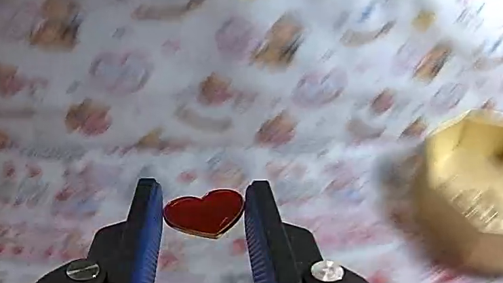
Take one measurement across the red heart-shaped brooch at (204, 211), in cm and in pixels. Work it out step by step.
Physical size ≈ 1.4 cm
Edges: (201, 196), (210, 239)
Apparent size = √((210 - 201)² + (239 - 196)²) = 44 px
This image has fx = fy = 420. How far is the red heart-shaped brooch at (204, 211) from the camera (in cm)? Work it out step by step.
Distance from the camera = focal length · physical size / apparent size = 420 · 1.4 / 44 = 13.4 cm
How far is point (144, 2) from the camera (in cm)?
22.4
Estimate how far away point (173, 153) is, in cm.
28.1
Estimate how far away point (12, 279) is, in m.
0.184
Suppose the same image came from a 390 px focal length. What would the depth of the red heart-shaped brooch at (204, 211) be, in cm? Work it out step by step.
Distance from the camera = focal length · physical size / apparent size = 390 · 1.4 / 44 = 12.4 cm
